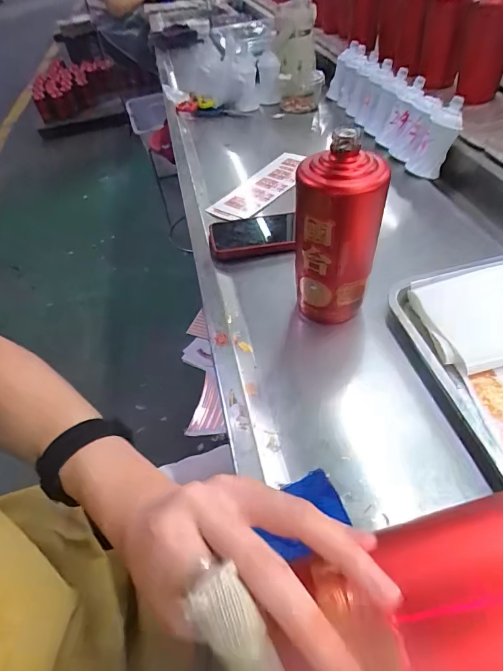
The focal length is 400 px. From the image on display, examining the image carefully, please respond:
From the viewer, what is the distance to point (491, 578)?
0.593ft

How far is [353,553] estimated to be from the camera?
0.584 feet

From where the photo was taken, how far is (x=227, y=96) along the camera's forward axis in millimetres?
1014

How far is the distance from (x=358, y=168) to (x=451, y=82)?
884 millimetres

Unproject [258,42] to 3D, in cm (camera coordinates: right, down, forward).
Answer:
(2.0, -84.8, 114.5)

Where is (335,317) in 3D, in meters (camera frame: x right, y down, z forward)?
(0.098, -0.021, 0.459)

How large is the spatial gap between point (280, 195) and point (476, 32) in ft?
1.74

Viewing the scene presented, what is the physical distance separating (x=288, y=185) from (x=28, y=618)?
26.46 inches

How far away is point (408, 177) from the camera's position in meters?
0.74

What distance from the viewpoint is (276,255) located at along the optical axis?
549mm

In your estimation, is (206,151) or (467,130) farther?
(206,151)

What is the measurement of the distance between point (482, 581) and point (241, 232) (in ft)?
1.63

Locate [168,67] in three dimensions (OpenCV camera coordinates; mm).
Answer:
(-268, -868, 1278)

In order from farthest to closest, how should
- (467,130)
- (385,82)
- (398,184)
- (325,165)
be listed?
(385,82)
(398,184)
(467,130)
(325,165)

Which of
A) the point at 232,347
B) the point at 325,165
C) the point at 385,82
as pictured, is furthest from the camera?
the point at 385,82

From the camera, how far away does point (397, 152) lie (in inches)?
31.40

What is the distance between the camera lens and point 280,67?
0.97 metres

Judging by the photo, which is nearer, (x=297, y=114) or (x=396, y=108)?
(x=396, y=108)

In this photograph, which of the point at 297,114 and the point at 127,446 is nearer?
the point at 127,446

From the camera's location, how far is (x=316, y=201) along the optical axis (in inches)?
14.00

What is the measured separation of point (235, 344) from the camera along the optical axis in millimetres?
445

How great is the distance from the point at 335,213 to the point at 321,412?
0.31 m
